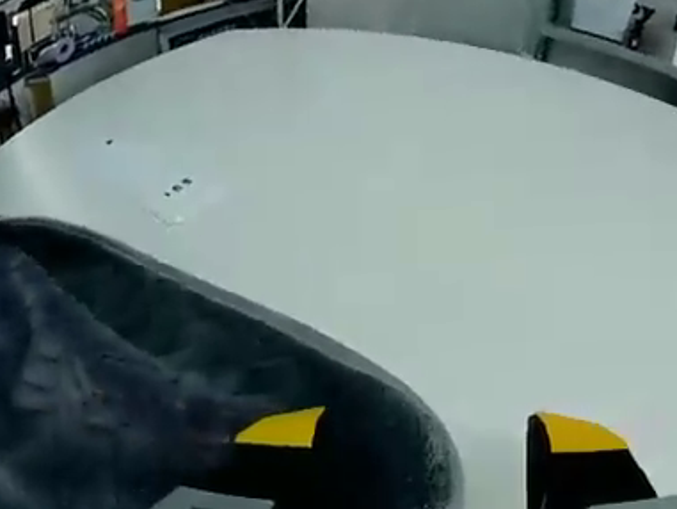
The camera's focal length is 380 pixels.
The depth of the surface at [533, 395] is 0.136 meters.
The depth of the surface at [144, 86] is 0.572 meters.
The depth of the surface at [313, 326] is 0.179 meters.
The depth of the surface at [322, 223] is 0.235 meters.
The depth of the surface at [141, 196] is 0.286 meters.
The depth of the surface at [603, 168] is 0.258 meters.
